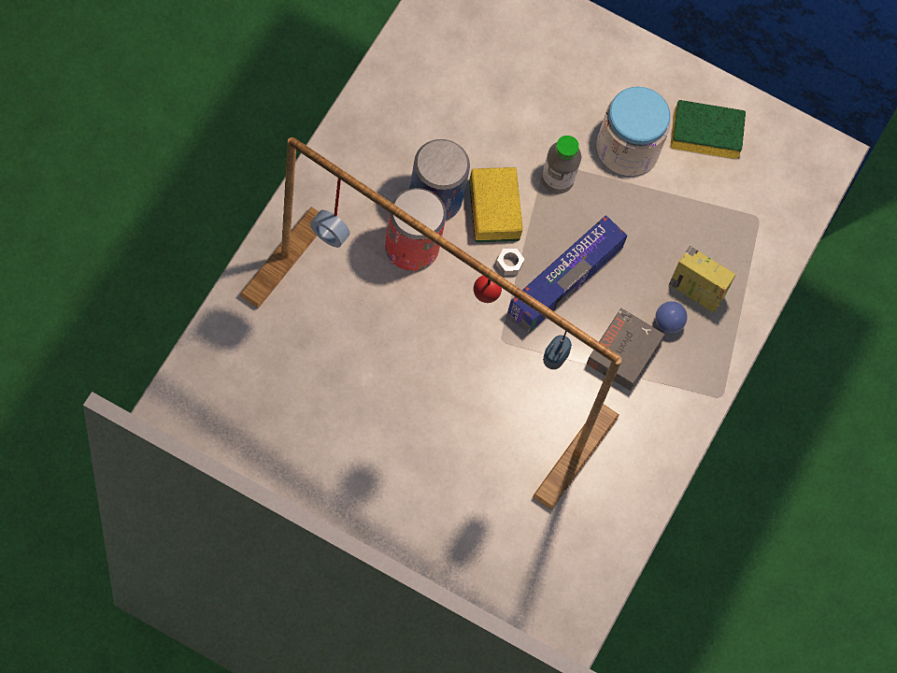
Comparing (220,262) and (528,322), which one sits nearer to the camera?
(528,322)

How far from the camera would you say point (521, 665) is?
9.181 feet

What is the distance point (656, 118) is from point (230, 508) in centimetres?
79.0

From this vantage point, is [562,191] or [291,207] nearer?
[291,207]

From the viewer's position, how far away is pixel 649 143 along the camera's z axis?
313.0 centimetres

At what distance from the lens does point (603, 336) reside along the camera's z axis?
3088 mm

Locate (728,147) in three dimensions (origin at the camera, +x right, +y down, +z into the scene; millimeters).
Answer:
(385, -260, 3207)

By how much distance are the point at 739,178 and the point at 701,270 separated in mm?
207

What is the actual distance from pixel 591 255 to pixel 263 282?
440 millimetres

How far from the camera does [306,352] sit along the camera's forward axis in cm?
307.0

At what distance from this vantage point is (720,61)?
12.065ft

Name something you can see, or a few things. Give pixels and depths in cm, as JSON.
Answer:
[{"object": "box", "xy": [569, 271], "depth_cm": 310.0}]

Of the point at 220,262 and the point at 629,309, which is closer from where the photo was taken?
the point at 629,309

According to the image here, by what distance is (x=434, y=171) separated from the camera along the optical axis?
3064 mm

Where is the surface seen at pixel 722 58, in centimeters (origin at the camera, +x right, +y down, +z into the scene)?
(43.2, -43.8, 366.8)

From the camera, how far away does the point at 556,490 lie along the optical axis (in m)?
3.016

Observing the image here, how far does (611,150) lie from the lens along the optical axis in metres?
3.162

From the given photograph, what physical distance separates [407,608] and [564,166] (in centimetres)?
65.9
